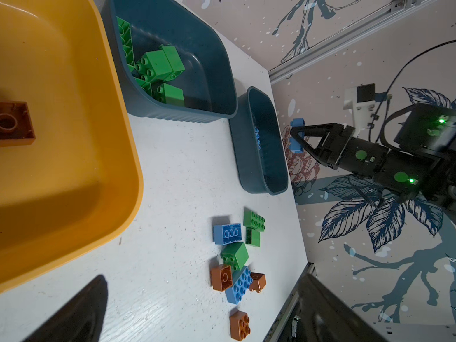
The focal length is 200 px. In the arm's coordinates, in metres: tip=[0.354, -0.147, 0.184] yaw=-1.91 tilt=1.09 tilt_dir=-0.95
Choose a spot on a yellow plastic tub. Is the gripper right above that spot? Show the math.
Yellow plastic tub: pixel (16, 215)
Going straight down, the gripper lands at: (77, 265)
Offset right in the picture ≈ -0.058 m
Offset up in the picture ≈ 0.041 m
Picture right, in the arm's axes = (cos(yaw), sin(yaw)) = (cos(-1.91), sin(-1.91)) = (-0.333, -0.943)
Picture up, in the arm's axes = (-sin(yaw), cos(yaw)) = (0.943, -0.333)
Move = offset right * picture right + offset up * picture up = -0.058 * (-0.333, -0.943) + 0.041 * (0.943, -0.333) = (0.058, 0.041) m
Goal = tip + move = (0.354, -0.147) + (0.058, 0.041) = (0.412, -0.106) m
Distance to move = sqrt(0.058^2 + 0.041^2) = 0.071 m
Lined up (within 0.02 m)? 0.071 >= 0.02, so no
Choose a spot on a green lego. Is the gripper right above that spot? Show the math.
Green lego: pixel (234, 253)
Going straight down, the gripper lands at: (77, 265)
Offset right in the picture ≈ 0.243 m
Offset up in the picture ≈ 0.004 m
Picture right, in the arm's axes = (cos(yaw), sin(yaw)) = (cos(-1.91), sin(-1.91)) = (-0.333, -0.943)
Picture up, in the arm's axes = (-sin(yaw), cos(yaw)) = (0.943, -0.333)
Move = offset right * picture right + offset up * picture up = 0.243 * (-0.333, -0.943) + 0.004 * (0.943, -0.333) = (-0.077, -0.230) m
Goal = tip + move = (0.354, -0.147) + (-0.077, -0.230) = (0.277, -0.377) m
Distance to move = sqrt((-0.077)^2 + (-0.230)^2) = 0.243 m
Lined up (within 0.02 m)? 0.243 >= 0.02, so no
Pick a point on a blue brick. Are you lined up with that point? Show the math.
Blue brick: pixel (228, 234)
Going straight down, the gripper lands at: (77, 265)
Offset right in the picture ≈ 0.238 m
Offset up in the picture ≈ 0.036 m
Picture right, in the arm's axes = (cos(yaw), sin(yaw)) = (cos(-1.91), sin(-1.91)) = (-0.333, -0.943)
Picture up, in the arm's axes = (-sin(yaw), cos(yaw)) = (0.943, -0.333)
Move = offset right * picture right + offset up * picture up = 0.238 * (-0.333, -0.943) + 0.036 * (0.943, -0.333) = (-0.045, -0.236) m
Goal = tip + move = (0.354, -0.147) + (-0.045, -0.236) = (0.309, -0.383) m
Distance to move = sqrt((-0.045)^2 + (-0.236)^2) = 0.240 m
Lined up (within 0.02 m)? 0.240 >= 0.02, so no
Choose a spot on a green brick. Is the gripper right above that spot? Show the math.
Green brick: pixel (253, 220)
Going straight down, the gripper lands at: (77, 265)
Offset right in the picture ≈ 0.336 m
Offset up in the picture ≈ 0.067 m
Picture right, in the arm's axes = (cos(yaw), sin(yaw)) = (cos(-1.91), sin(-1.91)) = (-0.333, -0.943)
Picture up, in the arm's axes = (-sin(yaw), cos(yaw)) = (0.943, -0.333)
Move = offset right * picture right + offset up * picture up = 0.336 * (-0.333, -0.943) + 0.067 * (0.943, -0.333) = (-0.049, -0.339) m
Goal = tip + move = (0.354, -0.147) + (-0.049, -0.339) = (0.305, -0.486) m
Distance to move = sqrt((-0.049)^2 + (-0.339)^2) = 0.343 m
Lined up (within 0.02 m)? 0.343 >= 0.02, so no
